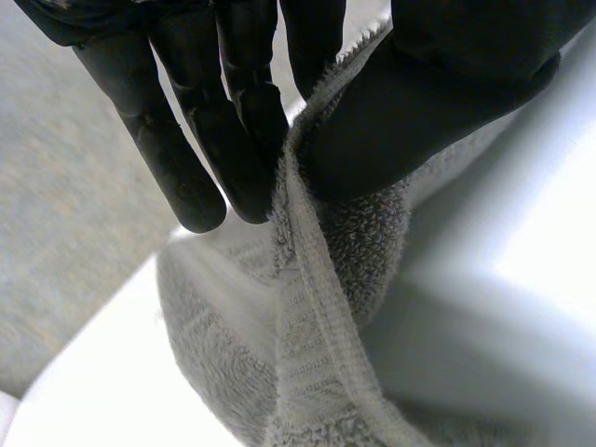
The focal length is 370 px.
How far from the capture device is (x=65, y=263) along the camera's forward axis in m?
0.56

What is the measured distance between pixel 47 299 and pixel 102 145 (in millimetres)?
249

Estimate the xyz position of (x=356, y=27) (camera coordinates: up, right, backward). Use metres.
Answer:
(0.401, 0.115, -0.730)

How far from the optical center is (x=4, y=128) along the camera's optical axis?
0.50m

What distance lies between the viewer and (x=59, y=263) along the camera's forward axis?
55.1cm

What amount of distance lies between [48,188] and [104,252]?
0.12 m

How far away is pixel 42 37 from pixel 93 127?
131 mm

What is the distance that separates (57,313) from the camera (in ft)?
1.83

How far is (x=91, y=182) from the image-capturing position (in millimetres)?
558

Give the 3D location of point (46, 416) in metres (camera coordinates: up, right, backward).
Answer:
(-0.212, -0.281, -0.403)

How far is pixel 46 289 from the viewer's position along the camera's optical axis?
0.55 metres

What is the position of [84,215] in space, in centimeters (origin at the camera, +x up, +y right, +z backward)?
(1.7, -33.0, -55.9)

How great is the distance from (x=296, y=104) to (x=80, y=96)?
0.36 meters

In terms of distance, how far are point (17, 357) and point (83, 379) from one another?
0.737 feet

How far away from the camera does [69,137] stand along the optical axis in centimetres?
53.7

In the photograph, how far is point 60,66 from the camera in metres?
0.52

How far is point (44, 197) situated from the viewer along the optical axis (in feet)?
1.75

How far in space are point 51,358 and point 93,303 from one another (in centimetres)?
10.0
